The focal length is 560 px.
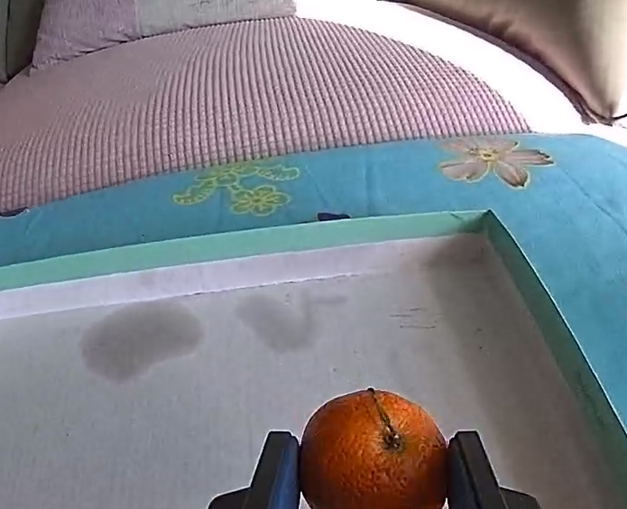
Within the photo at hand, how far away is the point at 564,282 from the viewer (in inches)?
10.23

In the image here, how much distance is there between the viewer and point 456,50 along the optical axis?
53.8cm

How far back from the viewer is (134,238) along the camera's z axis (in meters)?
0.320

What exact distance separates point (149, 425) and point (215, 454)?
0.108ft

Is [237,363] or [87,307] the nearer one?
[237,363]

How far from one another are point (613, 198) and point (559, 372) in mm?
177

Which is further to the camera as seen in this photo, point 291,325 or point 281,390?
point 291,325

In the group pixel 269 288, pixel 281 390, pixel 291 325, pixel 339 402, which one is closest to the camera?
pixel 339 402

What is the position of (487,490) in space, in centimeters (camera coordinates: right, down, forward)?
(3.1, 4.3, 9.0)

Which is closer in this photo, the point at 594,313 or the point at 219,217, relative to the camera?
the point at 594,313

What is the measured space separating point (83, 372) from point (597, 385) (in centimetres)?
21.7

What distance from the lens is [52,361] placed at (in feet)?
0.796

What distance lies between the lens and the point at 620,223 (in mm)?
299

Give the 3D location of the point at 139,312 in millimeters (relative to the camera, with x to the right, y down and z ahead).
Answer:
(-87, 28, 265)

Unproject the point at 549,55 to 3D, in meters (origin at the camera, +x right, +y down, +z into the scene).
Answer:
(0.240, -0.214, 0.515)

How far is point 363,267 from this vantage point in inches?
10.82

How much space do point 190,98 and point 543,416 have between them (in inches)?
15.76

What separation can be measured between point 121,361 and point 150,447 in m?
0.052

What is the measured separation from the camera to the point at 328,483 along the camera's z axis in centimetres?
11.2

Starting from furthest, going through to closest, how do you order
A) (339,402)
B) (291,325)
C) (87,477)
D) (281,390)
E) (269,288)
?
(269,288), (291,325), (281,390), (87,477), (339,402)

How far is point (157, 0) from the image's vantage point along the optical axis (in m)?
0.665

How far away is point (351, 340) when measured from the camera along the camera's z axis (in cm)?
24.1

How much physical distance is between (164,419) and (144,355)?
40 millimetres
